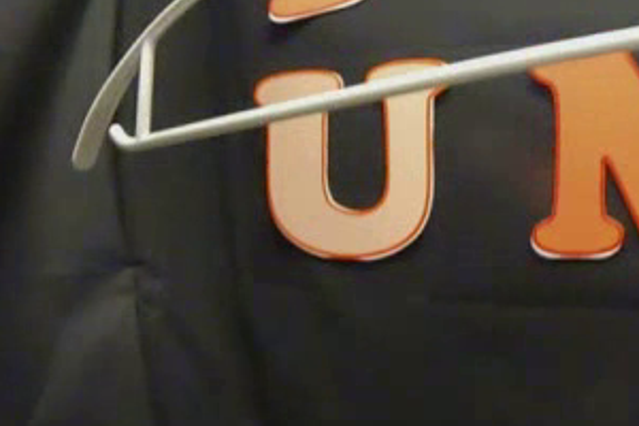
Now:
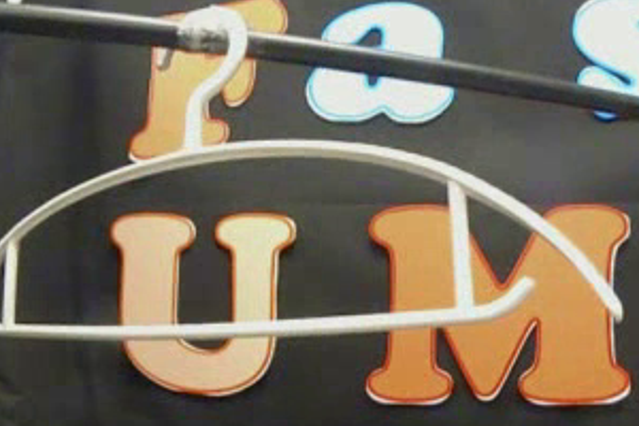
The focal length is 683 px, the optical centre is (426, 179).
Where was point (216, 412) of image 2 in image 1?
[369, 278]
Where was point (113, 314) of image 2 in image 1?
[259, 176]
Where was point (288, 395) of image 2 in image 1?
[447, 255]
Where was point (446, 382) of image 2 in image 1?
[617, 232]
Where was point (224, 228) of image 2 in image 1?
[375, 77]
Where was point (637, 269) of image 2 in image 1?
out of view
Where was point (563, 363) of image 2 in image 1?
out of view
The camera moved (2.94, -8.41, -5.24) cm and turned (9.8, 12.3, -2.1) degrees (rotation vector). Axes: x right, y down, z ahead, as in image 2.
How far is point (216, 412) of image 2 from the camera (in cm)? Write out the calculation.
Match in image 1: (369, 278)
Lens distortion: too large to triangulate
Depth by eye ≈ 90.4 cm
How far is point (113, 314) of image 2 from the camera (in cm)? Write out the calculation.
Match in image 1: (259, 176)
Lens distortion: too large to triangulate
Depth by eye ≈ 101.8 cm
